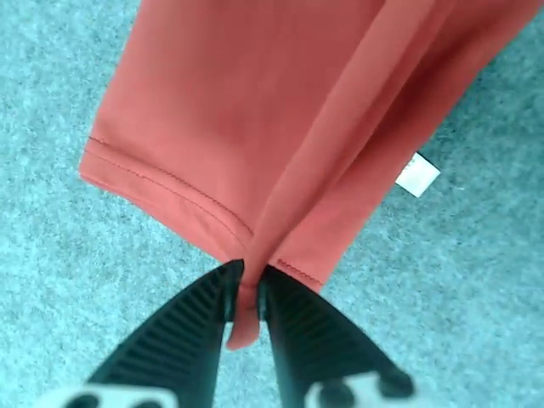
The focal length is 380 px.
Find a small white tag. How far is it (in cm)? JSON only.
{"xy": [420, 173], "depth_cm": 16.4}
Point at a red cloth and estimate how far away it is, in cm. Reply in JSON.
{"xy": [257, 123], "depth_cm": 16.1}
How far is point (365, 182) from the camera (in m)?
0.156
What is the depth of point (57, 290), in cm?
22.5
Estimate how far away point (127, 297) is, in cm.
21.5
